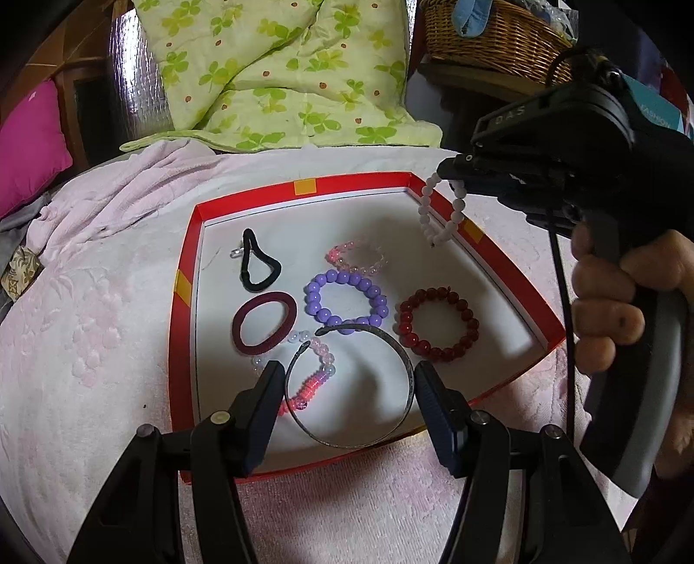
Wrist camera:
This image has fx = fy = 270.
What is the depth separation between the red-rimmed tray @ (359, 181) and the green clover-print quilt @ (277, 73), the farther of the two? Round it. Around 21 centimeters, I think.
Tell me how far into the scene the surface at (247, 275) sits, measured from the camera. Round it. 20 centimeters from the camera.
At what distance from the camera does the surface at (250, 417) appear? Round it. Approximately 8 centimeters.
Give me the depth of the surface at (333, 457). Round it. That's 13 centimeters.
